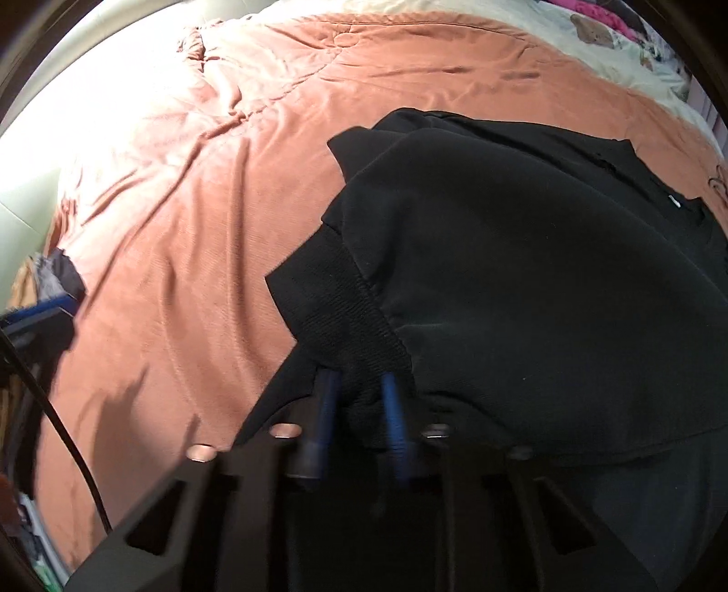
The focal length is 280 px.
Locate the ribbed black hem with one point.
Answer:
(346, 319)

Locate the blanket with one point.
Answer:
[182,228]

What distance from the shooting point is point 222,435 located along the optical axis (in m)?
0.174

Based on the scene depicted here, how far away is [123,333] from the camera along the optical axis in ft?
0.772
